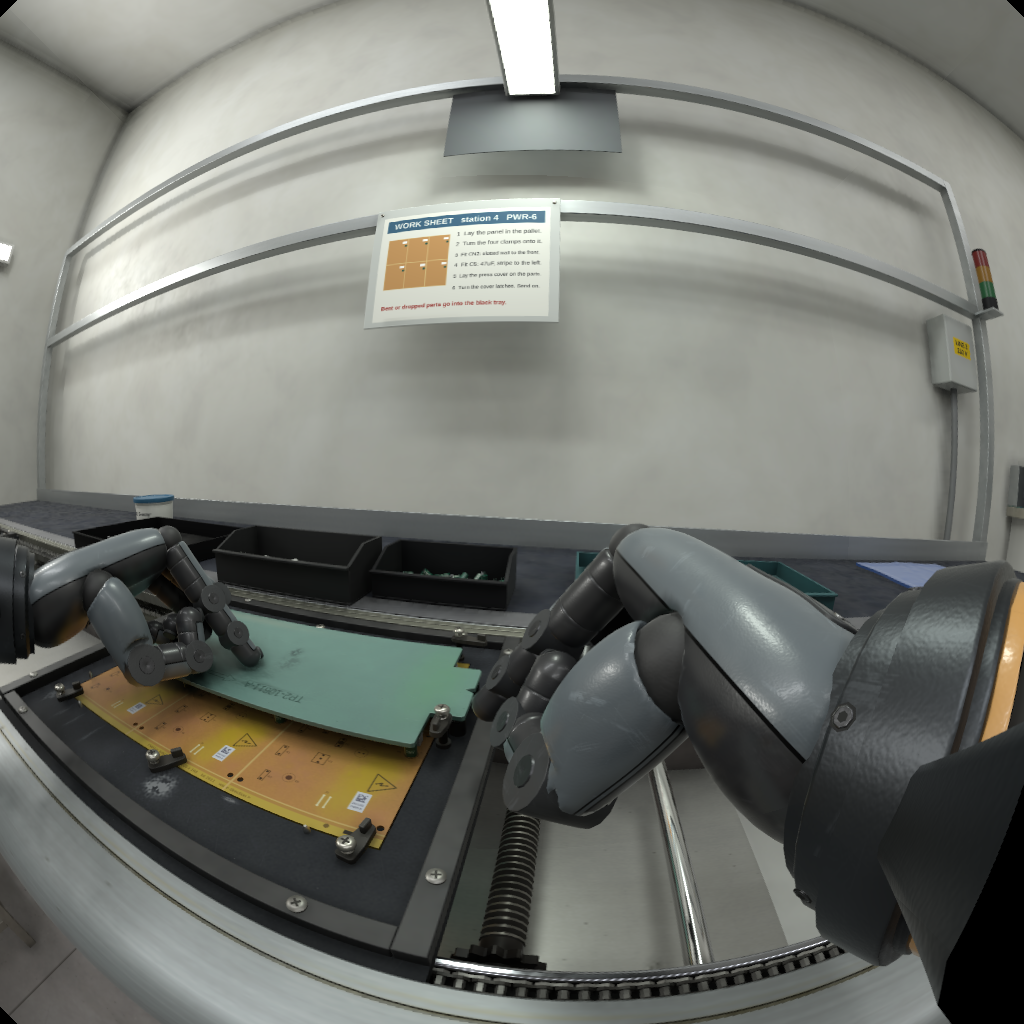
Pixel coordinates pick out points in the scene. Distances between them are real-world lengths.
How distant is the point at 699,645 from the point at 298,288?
99.4cm

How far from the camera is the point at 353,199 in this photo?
0.726m

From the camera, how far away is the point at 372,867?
0.112 meters

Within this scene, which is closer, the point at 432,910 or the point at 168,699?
the point at 432,910

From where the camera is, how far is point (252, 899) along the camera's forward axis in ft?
0.261

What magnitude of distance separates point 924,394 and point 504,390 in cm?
94.8

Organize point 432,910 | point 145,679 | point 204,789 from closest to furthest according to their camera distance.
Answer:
1. point 432,910
2. point 204,789
3. point 145,679

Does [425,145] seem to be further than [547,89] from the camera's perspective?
Yes

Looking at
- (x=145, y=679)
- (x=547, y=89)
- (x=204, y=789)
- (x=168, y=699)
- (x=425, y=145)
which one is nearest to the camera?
(x=204, y=789)

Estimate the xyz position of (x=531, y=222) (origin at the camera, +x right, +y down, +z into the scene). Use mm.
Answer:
(32, -482, 603)

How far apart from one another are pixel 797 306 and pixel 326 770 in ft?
3.168

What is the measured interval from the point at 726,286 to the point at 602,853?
0.867 meters

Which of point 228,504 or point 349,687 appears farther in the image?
point 228,504

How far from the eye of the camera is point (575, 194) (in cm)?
67.5

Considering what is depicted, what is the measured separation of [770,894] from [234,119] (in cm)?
189.3

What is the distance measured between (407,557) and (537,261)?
50.3 centimetres

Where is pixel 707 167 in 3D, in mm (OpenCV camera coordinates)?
(409, -721, 628)

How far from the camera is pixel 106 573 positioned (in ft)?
0.496

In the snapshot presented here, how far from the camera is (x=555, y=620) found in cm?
14.3

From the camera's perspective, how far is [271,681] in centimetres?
20.8

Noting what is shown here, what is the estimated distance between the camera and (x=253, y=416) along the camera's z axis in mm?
811

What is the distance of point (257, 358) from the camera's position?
0.795 metres

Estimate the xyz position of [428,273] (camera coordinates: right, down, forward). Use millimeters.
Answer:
(-140, -400, 634)
